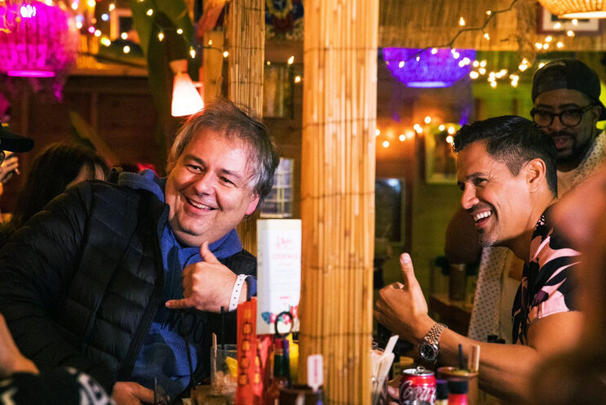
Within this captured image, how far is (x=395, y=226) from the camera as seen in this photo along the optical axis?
24.7 feet

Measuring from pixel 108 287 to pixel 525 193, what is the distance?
141 cm

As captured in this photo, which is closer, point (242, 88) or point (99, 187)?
point (99, 187)

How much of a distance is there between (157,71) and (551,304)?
4585mm

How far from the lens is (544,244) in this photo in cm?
221

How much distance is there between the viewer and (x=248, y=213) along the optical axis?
2624 mm

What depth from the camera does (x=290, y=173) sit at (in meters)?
6.21

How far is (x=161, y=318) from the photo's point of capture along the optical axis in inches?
92.0

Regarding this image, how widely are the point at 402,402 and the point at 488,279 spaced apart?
1.99m

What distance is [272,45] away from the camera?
5.55m

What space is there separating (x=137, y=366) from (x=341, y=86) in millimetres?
1228

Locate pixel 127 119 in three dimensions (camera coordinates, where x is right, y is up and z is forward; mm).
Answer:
(-1746, 824, 7473)

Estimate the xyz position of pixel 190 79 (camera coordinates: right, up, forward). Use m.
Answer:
(-0.81, 0.88, 5.37)

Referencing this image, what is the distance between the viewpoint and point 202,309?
2.16 metres

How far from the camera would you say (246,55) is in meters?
3.21

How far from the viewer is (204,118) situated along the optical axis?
8.21 ft

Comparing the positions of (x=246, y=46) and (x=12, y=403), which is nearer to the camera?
(x=12, y=403)

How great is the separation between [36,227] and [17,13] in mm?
2950

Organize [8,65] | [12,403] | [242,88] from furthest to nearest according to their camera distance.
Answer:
[8,65], [242,88], [12,403]

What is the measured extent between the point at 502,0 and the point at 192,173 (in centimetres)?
333

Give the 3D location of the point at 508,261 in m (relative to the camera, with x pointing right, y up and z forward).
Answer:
(0.99, -0.29, 3.61)

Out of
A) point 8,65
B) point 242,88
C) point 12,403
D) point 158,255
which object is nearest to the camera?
point 12,403

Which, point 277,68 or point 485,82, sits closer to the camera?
point 277,68
